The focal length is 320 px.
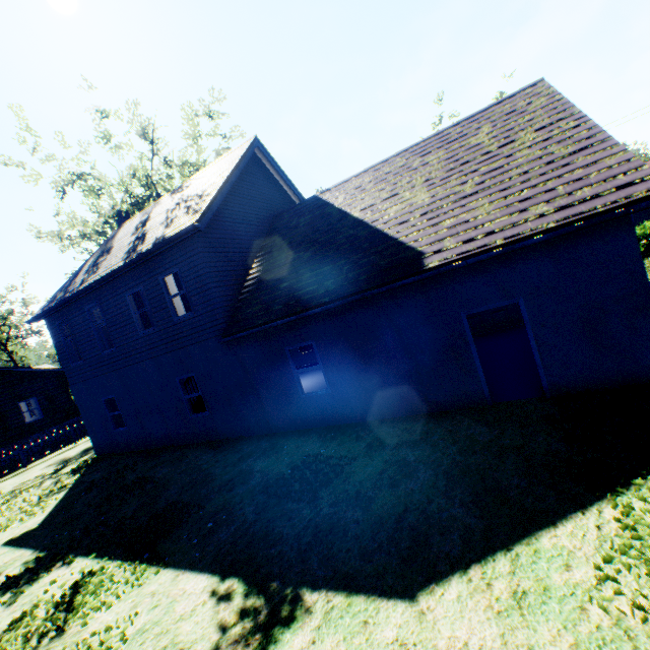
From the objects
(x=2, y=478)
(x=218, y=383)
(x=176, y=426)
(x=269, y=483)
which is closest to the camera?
(x=269, y=483)

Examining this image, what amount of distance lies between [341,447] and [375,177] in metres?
9.24

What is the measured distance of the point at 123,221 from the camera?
768 inches

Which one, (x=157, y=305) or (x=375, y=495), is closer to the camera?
(x=375, y=495)

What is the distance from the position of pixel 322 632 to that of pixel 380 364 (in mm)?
5627

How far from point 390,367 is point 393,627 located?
547 centimetres

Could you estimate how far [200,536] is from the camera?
6.13 metres

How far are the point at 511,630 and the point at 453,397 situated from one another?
16.8ft

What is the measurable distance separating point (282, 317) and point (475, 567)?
686cm

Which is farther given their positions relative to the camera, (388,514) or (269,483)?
(269,483)

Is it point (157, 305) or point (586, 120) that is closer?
point (586, 120)

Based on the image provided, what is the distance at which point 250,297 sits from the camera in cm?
1089

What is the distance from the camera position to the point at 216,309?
10438mm

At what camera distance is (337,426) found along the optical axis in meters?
9.29

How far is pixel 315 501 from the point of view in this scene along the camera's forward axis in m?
6.05

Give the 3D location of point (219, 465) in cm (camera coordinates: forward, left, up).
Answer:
(923, 299, -400)

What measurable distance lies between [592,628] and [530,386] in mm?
5699

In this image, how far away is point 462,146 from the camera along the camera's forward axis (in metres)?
9.84

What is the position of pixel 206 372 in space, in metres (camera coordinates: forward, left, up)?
(11.18, 4.07, -1.62)

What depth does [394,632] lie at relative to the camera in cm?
335

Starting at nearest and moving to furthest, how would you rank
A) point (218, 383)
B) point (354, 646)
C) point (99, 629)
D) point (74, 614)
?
point (354, 646)
point (99, 629)
point (74, 614)
point (218, 383)

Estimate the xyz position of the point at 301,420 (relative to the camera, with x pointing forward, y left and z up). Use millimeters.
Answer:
(9906, 727, -2925)

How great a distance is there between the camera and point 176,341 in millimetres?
11516
